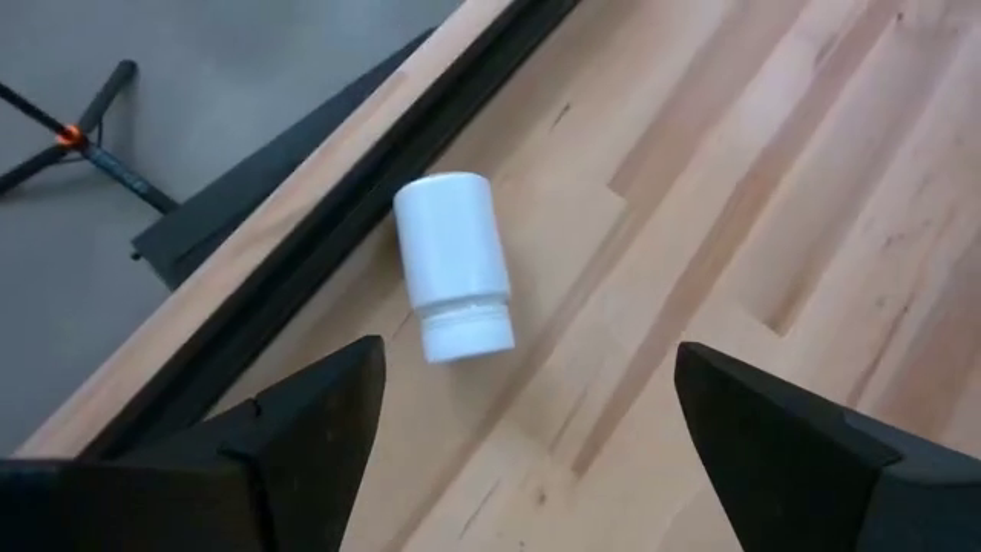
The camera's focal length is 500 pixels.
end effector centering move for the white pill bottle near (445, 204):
2.9 cm left, 1.7 cm up
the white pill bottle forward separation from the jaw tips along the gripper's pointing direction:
9.3 cm
